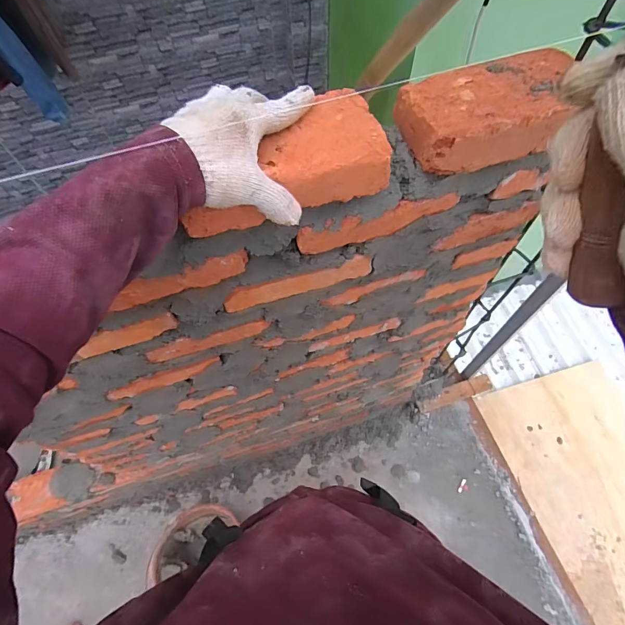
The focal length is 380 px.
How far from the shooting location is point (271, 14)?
146.9 cm

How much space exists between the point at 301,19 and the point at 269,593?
1736 millimetres

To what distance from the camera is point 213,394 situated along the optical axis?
2.251ft

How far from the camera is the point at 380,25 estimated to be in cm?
102.3

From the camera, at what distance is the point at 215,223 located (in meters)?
0.347

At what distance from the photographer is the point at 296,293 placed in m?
0.485

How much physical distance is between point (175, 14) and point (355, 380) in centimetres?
147.0

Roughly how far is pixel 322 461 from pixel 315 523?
104.7 cm

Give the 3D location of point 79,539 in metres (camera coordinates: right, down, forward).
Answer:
(-0.752, 0.731, 1.209)

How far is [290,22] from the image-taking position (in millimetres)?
1433

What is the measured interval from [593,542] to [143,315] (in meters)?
2.564

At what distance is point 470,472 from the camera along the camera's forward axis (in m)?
1.269

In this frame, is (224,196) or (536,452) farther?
(536,452)

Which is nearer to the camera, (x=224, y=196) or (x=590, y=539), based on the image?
(x=224, y=196)

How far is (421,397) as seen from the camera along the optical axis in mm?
1359

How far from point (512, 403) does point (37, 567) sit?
2304 millimetres

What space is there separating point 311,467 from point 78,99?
1680 millimetres

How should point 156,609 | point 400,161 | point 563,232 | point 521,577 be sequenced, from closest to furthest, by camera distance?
point 563,232, point 156,609, point 400,161, point 521,577

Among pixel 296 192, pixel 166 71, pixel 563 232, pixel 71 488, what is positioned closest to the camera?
pixel 563 232

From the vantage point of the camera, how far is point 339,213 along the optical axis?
398mm

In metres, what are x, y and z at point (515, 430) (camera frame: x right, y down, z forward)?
(1.168, 0.676, 2.183)

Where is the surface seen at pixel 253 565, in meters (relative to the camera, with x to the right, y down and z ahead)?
(-0.042, 0.178, 0.266)
